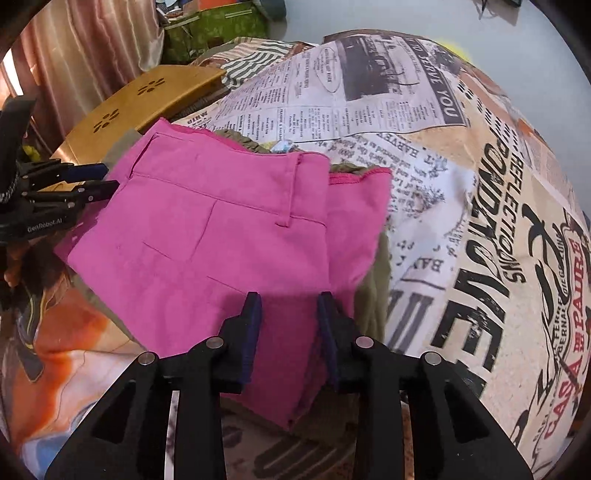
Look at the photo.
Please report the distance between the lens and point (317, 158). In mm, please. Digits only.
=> 141
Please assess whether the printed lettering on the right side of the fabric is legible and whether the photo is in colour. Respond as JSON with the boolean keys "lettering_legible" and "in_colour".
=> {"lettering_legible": true, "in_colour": true}
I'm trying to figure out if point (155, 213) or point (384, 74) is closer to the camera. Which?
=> point (155, 213)
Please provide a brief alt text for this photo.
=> Robot gripper facing folded pink clothing on newspaper-print fabric
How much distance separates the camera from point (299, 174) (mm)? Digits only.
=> 136
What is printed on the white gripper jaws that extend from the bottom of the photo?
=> The gripper jaws are black rather than white, and no printing is visible on them.
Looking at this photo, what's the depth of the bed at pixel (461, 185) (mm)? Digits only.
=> 151
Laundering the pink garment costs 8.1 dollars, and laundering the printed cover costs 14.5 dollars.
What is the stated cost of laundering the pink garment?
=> The stated cost of laundering the pink garment is 8.1 dollars.
